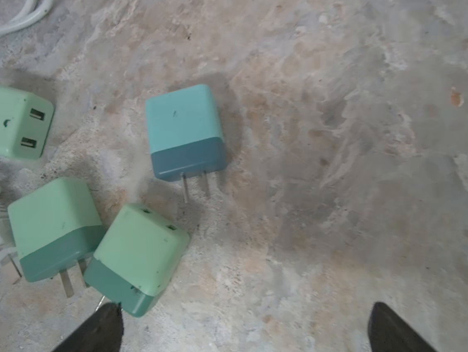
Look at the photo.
left or right: which way does the light green plug at column 2, row 117 go to reach the mint-green cube-shaped plastic plug at column 140, row 250?
=> Right.
Ignoring left and right, is the mint-green cube-shaped plastic plug at column 140, row 250 up or down from the light green plug at column 2, row 117 in the picture?
=> Down.
